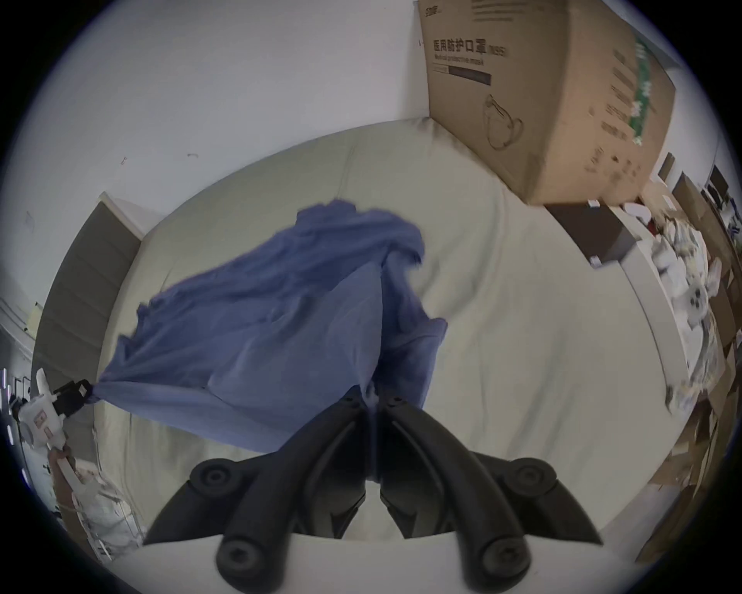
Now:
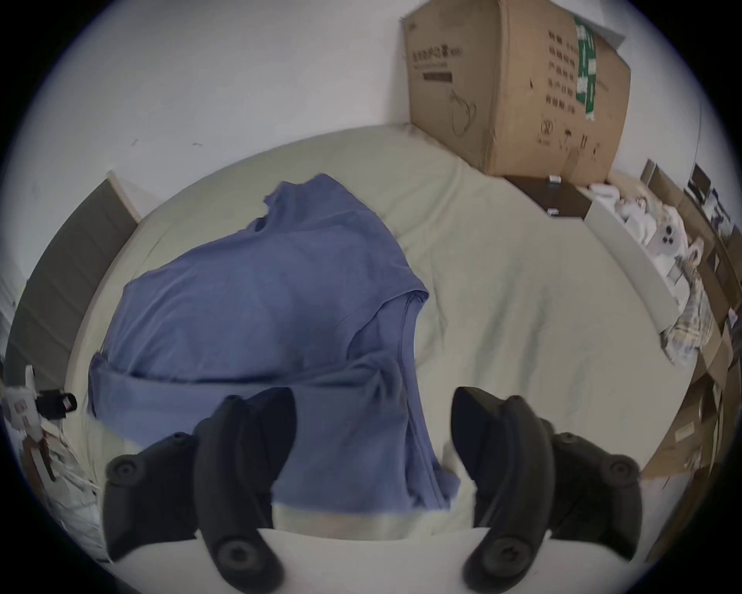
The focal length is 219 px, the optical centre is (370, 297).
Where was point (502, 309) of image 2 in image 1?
[540, 402]
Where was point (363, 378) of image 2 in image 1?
hidden
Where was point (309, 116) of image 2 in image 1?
[316, 114]
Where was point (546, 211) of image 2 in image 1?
[589, 260]
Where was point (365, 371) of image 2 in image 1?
hidden
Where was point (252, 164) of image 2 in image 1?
[258, 176]
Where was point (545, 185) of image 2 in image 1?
[586, 215]
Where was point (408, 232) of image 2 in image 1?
[457, 312]
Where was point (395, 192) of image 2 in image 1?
[437, 242]
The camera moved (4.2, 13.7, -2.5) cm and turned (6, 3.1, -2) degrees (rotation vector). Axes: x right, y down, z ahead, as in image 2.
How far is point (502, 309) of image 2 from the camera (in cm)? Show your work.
Match in image 1: (540, 402)
Lens distortion: too large to triangulate
Depth by eye ≈ 21.0 cm
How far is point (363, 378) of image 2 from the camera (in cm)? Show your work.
Match in image 1: hidden, so can't triangulate
Depth by eye ≈ 18.9 cm
